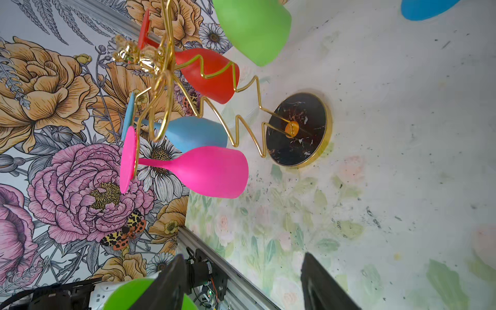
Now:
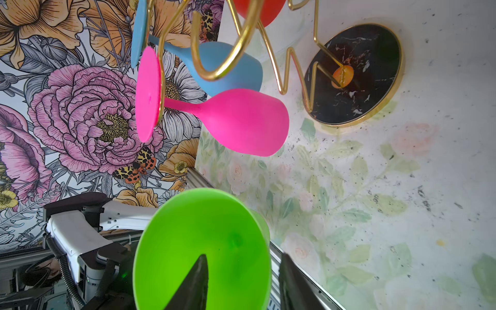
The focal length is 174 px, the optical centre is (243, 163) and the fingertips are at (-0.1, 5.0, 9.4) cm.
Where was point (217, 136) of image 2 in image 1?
[188, 184]
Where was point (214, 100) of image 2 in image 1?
[184, 156]
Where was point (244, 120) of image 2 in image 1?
[207, 168]
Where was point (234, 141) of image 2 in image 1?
[202, 187]
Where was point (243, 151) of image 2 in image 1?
[212, 195]
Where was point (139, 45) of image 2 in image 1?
[127, 124]
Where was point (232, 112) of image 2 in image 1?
[199, 164]
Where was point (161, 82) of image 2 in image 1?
[136, 146]
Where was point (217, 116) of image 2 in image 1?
[186, 168]
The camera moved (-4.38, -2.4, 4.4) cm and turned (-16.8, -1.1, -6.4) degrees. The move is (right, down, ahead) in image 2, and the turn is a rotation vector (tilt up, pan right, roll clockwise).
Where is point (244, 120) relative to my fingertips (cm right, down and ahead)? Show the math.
In image 1: (207, 168)
Lens distortion: small
With the camera's turn undone = (207, 168) rotated by (16.8, 1.1, 6.4) degrees = (212, 112)
Parallax in x = 212 - 244 = -32 px
Pixels from centre = 212 - 243 = -31 px
Depth = (focal length × move right - pixels from centre × move ahead) / parallax = (174 × (-4.38) - (-31) × 4.4) / (-32) = (-762.12 - (-136.4)) / (-32) = -625.72 / (-32) = 19.6 cm
Right of the camera ≈ 0.2 cm
Down from the camera ≈ -4.6 cm
Offset = (right, down, depth) - fingertips = (0.2, -4.6, 19.6) - (-0.1, 5.0, 9.4) = (0.3, -9.6, 10.2) cm
Between the fingers? no
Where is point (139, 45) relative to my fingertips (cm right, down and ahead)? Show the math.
In image 1: (127, 124)
Lens distortion: small
With the camera's turn undone = (127, 124) rotated by (16.8, 1.1, 6.4) degrees = (126, 51)
Parallax in x = 126 - 139 = -13 px
Pixels from centre = 126 - 243 = -117 px
Depth = (focal length × move right - pixels from centre × move ahead) / parallax = (174 × (-4.38) - (-117) × 4.4) / (-13) = (-762.12 - (-514.8)) / (-13) = -247.32 / (-13) = 19.0 cm
Right of the camera ≈ -11.3 cm
Down from the camera ≈ -12.1 cm
Offset = (right, down, depth) - fingertips = (-11.3, -12.1, 19.0) - (-0.1, 5.0, 9.4) = (-11.2, -17.1, 9.6) cm
Between the fingers? no
